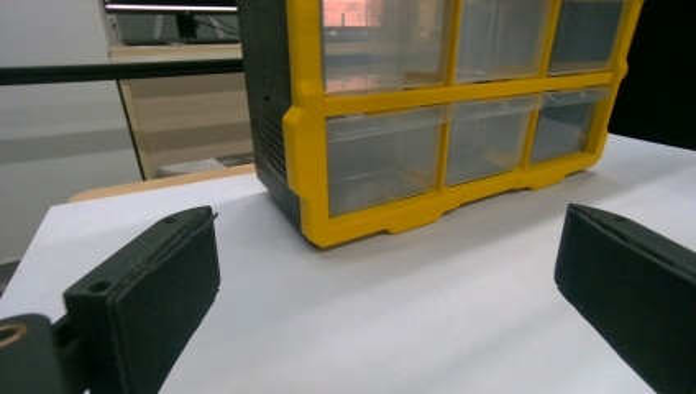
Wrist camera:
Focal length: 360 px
Prompt: Is pixel (555, 365) nearer the camera than pixel (450, 168) is? True or false?
Response: True

Prompt: Is pixel (462, 212) nearer the camera than pixel (224, 296) is? True or false?
Response: False

Prompt: Is pixel (238, 206) nearer the camera than pixel (132, 104) is? True or false?
Response: True

Prompt: Depth to pixel (485, 276), please. Reply in plain English.
Response: The camera is 25.7 cm from pixel (485, 276).

